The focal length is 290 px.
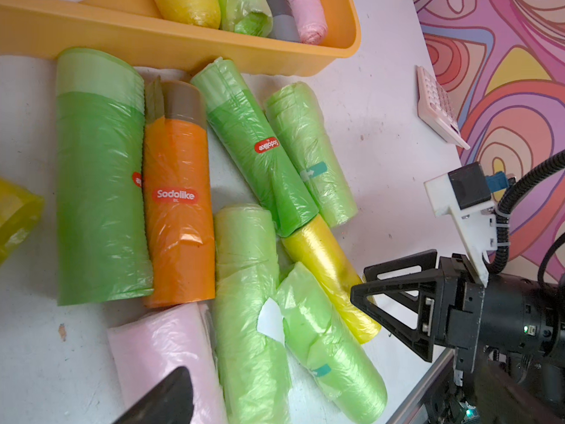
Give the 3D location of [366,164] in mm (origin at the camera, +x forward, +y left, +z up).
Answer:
(387, -119, 62)

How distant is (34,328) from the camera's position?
19.0cm

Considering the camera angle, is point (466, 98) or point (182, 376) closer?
point (182, 376)

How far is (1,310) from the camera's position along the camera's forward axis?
185mm

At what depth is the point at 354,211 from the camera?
0.948ft

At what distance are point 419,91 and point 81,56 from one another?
514 millimetres

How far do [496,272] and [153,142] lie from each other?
282mm

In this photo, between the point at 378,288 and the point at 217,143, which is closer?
the point at 378,288

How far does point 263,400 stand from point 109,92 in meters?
0.21

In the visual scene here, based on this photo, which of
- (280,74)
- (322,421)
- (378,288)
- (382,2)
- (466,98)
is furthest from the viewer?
(466,98)

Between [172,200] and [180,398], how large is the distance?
132 millimetres

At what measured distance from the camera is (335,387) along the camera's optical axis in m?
0.24

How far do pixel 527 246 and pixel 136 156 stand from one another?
27.72 inches

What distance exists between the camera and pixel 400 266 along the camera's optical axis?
0.28 metres

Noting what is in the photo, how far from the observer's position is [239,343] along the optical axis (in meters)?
0.20

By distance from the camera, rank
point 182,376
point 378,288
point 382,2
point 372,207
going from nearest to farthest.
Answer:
point 182,376 < point 378,288 < point 372,207 < point 382,2

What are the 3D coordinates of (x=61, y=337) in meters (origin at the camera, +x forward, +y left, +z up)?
(0.194, 0.129, -0.071)

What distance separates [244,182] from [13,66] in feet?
0.52

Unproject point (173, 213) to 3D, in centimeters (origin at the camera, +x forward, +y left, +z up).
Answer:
(20.4, 6.9, -0.2)

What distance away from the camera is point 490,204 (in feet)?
0.66

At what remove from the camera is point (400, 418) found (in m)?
0.32

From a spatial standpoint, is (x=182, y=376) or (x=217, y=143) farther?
(x=217, y=143)

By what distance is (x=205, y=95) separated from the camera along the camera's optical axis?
247 millimetres
